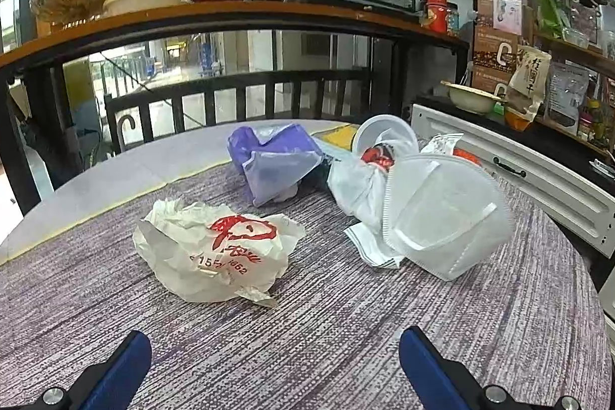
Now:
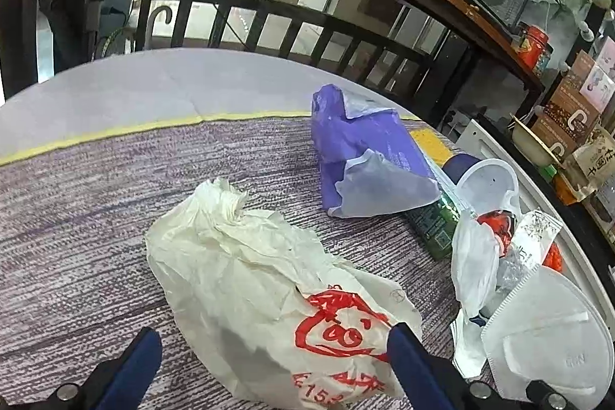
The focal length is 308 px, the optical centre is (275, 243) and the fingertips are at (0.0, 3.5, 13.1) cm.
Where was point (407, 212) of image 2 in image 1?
[305, 181]
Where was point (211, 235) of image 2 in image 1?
[164, 223]
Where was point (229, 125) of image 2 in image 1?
[185, 180]
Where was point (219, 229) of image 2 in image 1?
[167, 218]
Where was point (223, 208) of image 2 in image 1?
[168, 208]
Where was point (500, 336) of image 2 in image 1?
[394, 225]
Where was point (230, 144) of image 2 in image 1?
[186, 191]
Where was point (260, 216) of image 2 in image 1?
[192, 207]
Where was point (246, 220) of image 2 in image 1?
[182, 210]
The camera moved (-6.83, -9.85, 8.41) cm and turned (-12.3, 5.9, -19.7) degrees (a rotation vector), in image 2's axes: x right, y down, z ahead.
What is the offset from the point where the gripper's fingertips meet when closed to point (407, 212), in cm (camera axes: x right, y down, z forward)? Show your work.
In image 1: (305, 181)
Lens distortion: too large to triangulate
Estimated depth ≈ 25.6 cm
Right of the camera ≈ 11.8 cm
Down from the camera ≈ -2.8 cm
From the fingertips = (right, down, depth) - fingertips = (11.8, -2.8, 25.6) - (0.0, 3.5, 13.1) = (11.8, -6.3, 12.5) cm
If I closed now, would that point be between the fingertips? no
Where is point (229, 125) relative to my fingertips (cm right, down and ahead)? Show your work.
In image 1: (185, 180)
Lens distortion: small
Without the rotation = (185, 180) rotated by (12.3, -5.9, 19.7) degrees = (183, 68)
Parallax in y = 68 - 125 = -57 px
Pixels from centre = 68 - 243 = -175 px
Depth = (focal length × move down - pixels from centre × move ahead) / parallax = (308 × (-9.85) - (-175) × 8.41) / (-57) = (-3033.8 - (-1471.75)) / (-57) = -1562.05 / (-57) = 27.4 cm
Right of the camera ≈ -4.4 cm
Down from the camera ≈ -11.2 cm
From the fingertips = (right, down, depth) - fingertips = (-4.4, -11.2, 27.4) - (0.0, 3.5, 13.1) = (-4.4, -14.7, 14.3) cm
If I closed now, would that point be between the fingertips? no
